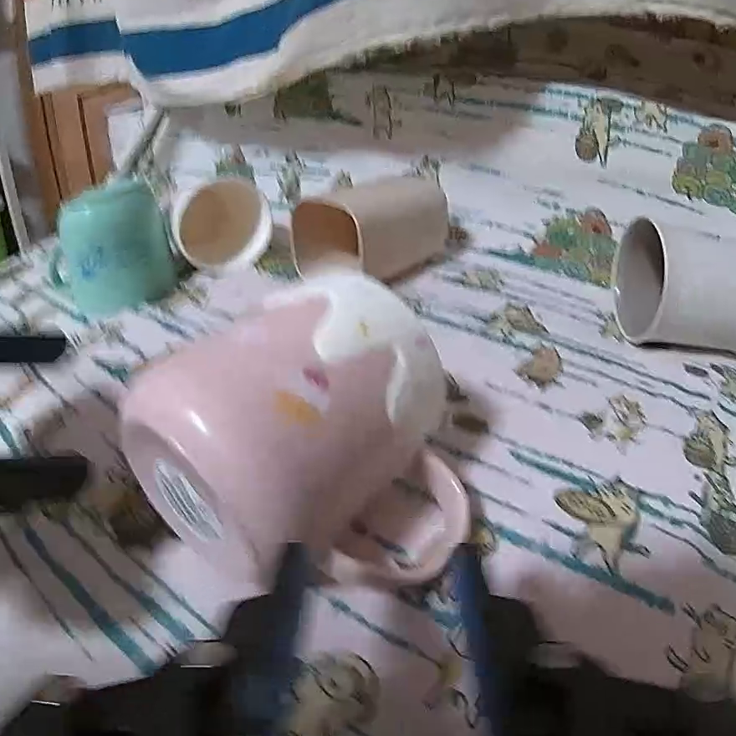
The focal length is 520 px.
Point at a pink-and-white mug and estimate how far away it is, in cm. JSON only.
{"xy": [263, 436], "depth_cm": 13.0}
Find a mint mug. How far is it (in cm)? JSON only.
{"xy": [114, 258], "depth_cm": 32.1}
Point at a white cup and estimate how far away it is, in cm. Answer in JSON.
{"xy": [690, 288], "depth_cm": 24.6}
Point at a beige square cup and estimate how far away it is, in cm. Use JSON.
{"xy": [379, 228], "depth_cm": 31.5}
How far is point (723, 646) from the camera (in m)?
0.146
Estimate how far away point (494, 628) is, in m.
0.087
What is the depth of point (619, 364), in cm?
28.1
